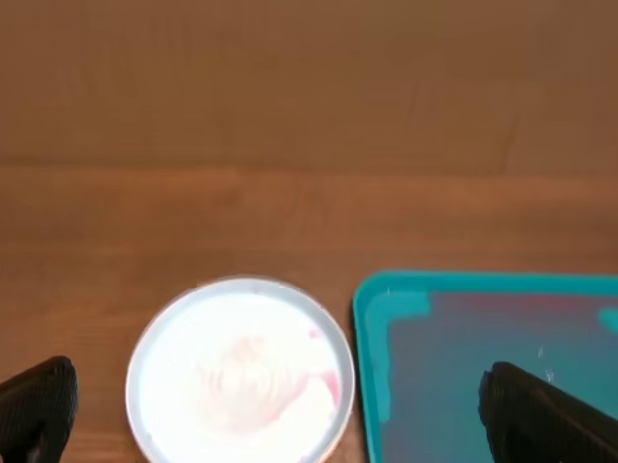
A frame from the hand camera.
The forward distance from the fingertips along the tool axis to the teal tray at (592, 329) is 10 in.
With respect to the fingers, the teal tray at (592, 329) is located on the right.
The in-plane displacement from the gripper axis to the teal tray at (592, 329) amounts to 12 in right and 8 in down.
